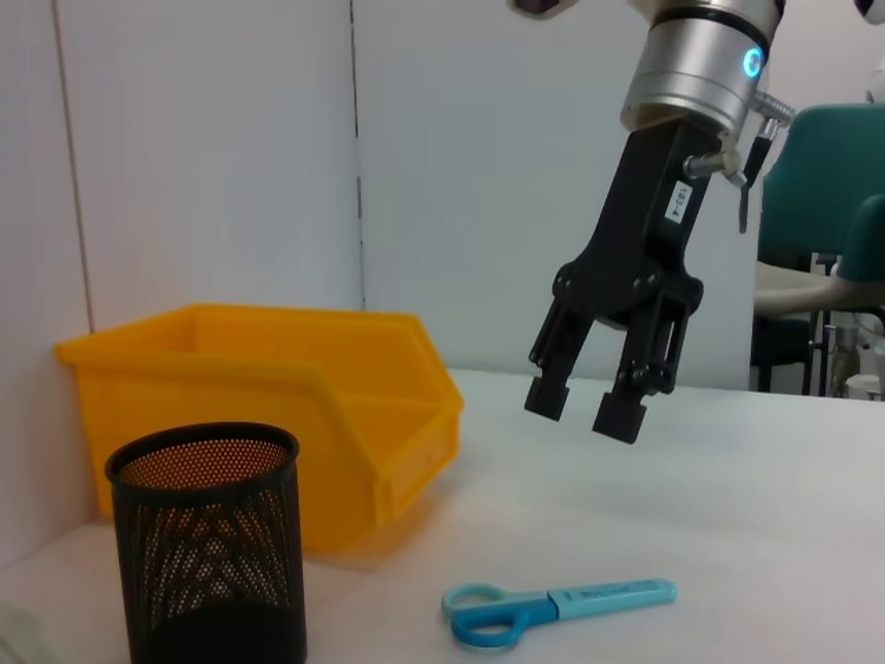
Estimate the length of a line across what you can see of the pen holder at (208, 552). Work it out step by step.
Real span ≈ 7.6 cm
Edge pixels: (118, 549), (301, 541)
Apparent span = √((301 − 118)² + (549 − 541)²) = 183 px
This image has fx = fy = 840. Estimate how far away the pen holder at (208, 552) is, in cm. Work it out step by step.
Depth = focal length × real span ÷ apparent span = 840 × 7.6 ÷ 183 = 34.9 cm
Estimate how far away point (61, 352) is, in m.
0.513
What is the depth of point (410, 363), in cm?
57.9
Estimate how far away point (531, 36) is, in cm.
80.8
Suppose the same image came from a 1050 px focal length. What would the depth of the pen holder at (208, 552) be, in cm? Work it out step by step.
Depth = focal length × real span ÷ apparent span = 1050 × 7.6 ÷ 183 = 43.6 cm
